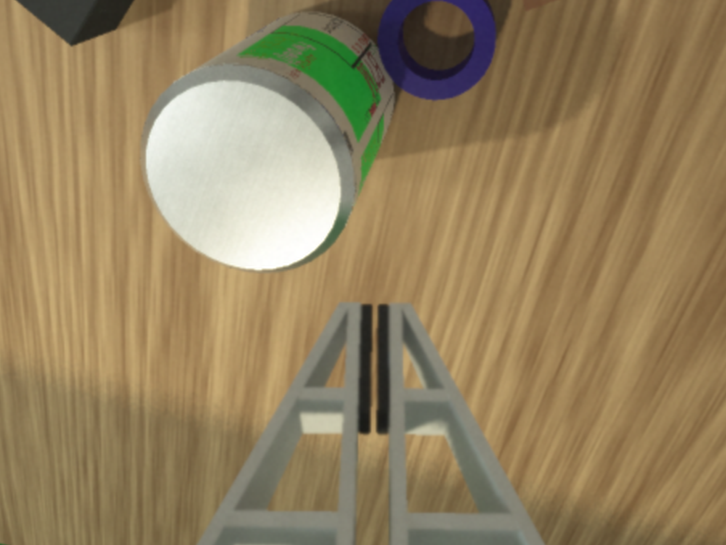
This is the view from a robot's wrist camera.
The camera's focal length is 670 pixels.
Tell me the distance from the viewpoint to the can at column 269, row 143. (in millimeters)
About 212 millimeters.
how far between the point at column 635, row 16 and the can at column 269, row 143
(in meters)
About 0.170 meters.
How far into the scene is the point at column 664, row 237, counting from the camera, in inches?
About 12.6 inches.
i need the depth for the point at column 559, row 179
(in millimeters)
About 315 millimeters.
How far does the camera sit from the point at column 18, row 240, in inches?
About 15.2 inches.
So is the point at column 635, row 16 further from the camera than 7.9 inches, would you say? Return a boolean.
True
